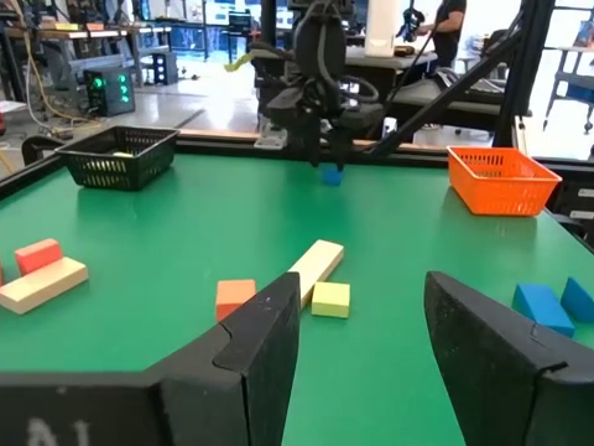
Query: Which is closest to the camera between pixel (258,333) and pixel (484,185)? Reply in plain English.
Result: Closer: pixel (258,333)
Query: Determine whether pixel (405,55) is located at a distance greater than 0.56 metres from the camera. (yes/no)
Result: yes
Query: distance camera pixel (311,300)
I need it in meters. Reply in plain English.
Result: That's 0.357 metres.
